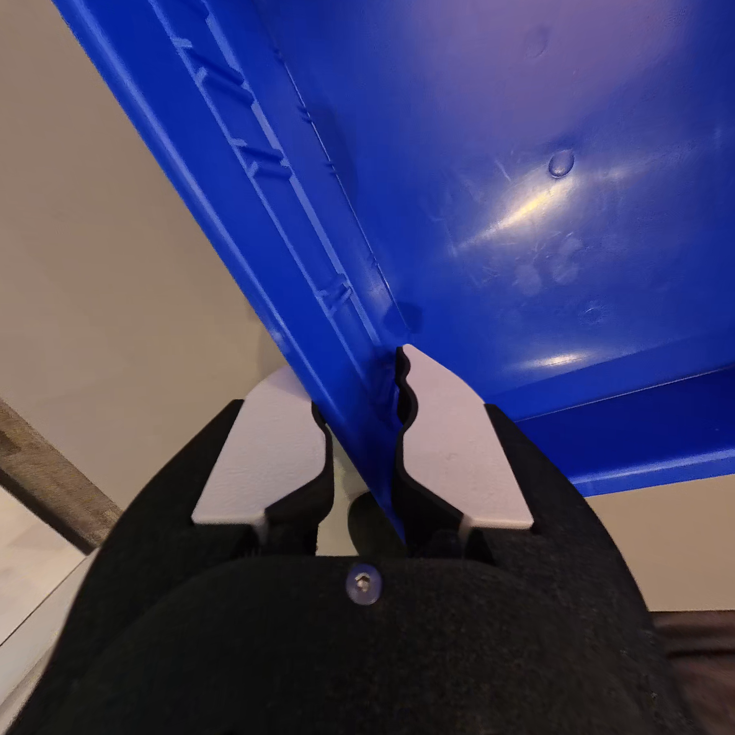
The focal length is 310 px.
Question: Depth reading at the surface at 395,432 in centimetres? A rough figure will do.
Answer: 13 centimeters

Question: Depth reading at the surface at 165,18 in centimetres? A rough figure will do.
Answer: 8 centimeters

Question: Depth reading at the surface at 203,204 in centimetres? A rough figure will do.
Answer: 7 centimeters

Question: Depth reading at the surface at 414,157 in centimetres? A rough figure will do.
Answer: 14 centimeters

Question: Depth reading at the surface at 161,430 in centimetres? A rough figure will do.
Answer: 26 centimeters

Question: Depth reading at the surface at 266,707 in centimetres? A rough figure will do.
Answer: 4 centimeters

